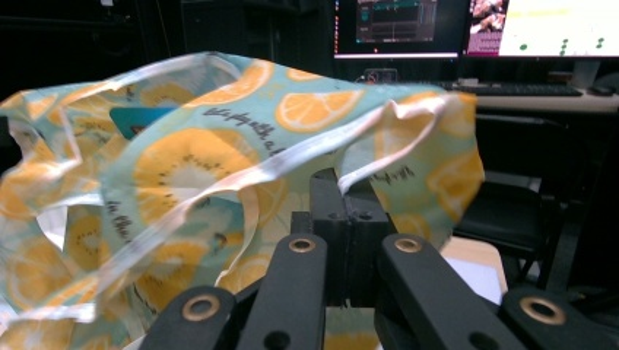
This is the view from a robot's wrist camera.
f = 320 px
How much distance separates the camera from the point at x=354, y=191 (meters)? approx. 0.097 meters
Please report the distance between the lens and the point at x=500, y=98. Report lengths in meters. approx. 1.167 meters
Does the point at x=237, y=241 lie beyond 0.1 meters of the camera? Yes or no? yes
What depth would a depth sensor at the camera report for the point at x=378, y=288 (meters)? approx. 0.079 meters
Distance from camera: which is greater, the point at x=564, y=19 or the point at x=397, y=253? the point at x=564, y=19
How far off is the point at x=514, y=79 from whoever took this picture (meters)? approx. 1.499 meters
